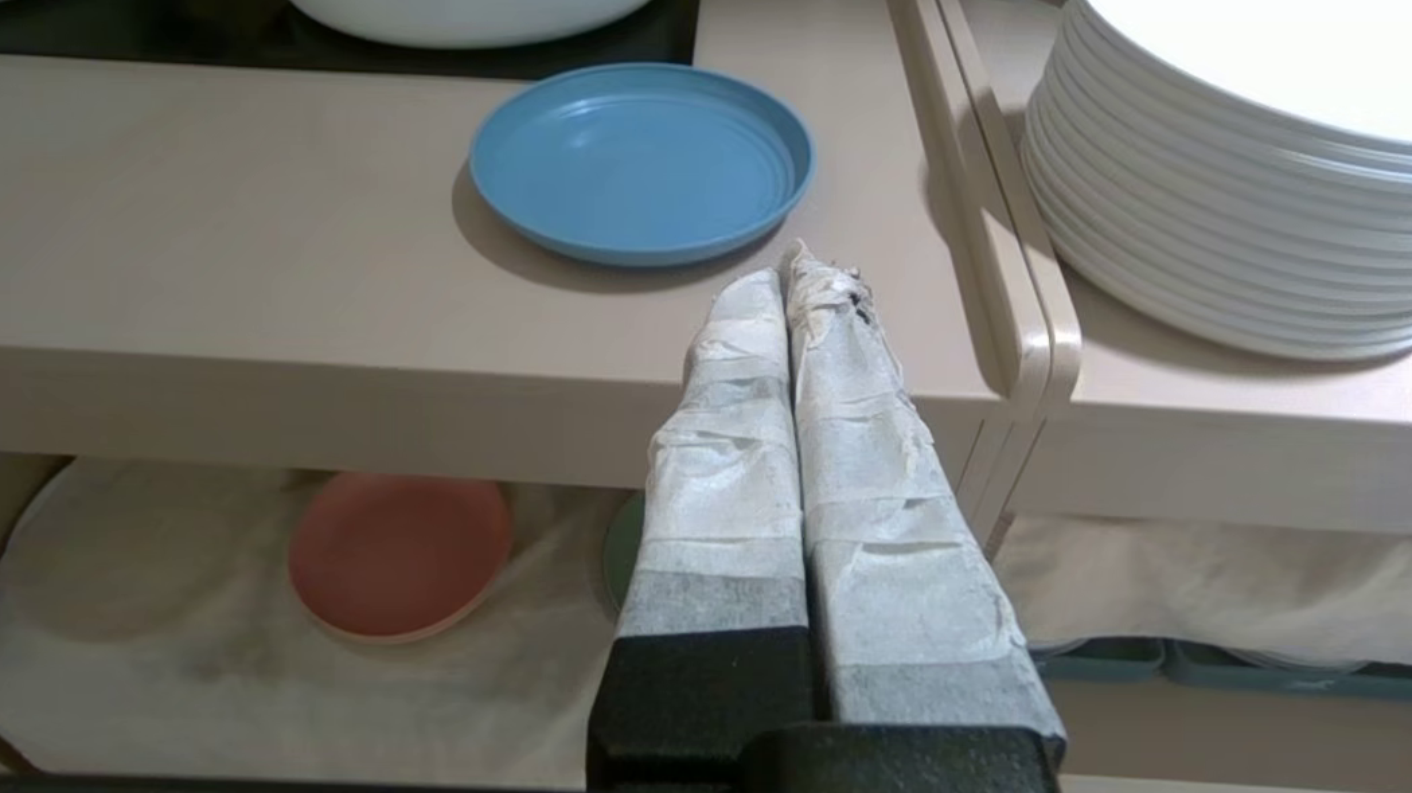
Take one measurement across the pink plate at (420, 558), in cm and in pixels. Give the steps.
Physical span ≈ 19.2 cm
Edge pixels: (289, 552), (506, 563)
Span in the image = √((506 − 289)² + (563 − 552)²) = 217 px
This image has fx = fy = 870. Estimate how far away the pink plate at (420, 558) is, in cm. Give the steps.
Depth = focal length × physical span ÷ span in the image = 870 × 19.2 ÷ 217 = 77.0 cm
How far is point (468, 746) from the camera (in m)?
0.740
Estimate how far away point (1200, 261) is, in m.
0.400
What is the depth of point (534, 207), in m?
0.478
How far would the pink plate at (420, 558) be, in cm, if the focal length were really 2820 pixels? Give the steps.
Depth = focal length × physical span ÷ span in the image = 2820 × 19.2 ÷ 217 = 249.5 cm
